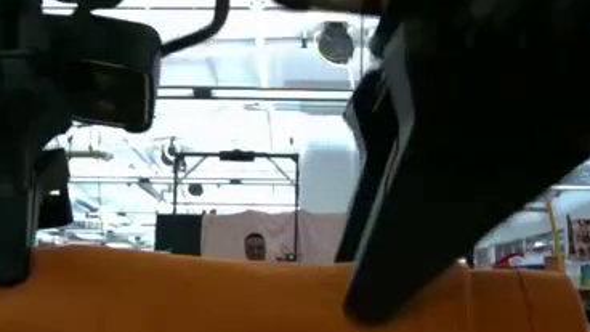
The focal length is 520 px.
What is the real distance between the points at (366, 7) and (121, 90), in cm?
12.8
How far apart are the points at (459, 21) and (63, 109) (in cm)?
20.2
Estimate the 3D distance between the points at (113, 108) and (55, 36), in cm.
4.4
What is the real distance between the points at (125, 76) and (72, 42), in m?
0.03
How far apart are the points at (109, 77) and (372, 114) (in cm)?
13.0
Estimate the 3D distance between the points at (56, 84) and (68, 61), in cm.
1.6
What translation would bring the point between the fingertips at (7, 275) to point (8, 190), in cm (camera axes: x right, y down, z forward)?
-0.1, -3.3, 0.4
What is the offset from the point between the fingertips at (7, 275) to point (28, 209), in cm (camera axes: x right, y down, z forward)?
-0.2, -2.6, 2.1
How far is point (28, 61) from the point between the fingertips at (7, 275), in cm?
9.1
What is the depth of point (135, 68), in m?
0.25
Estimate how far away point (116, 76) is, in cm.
25.2
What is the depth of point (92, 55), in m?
0.24
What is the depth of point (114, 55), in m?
0.24
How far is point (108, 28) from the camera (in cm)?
25.0
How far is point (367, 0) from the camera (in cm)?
19.0
